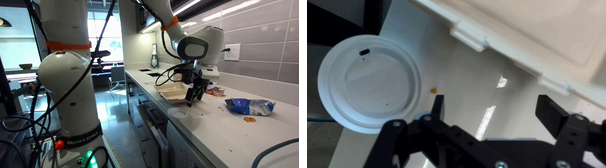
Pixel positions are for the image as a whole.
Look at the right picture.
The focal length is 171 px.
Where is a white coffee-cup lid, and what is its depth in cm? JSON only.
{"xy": [377, 80], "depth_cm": 17.7}
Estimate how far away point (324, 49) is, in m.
0.880
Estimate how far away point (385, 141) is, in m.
0.092
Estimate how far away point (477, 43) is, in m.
0.142
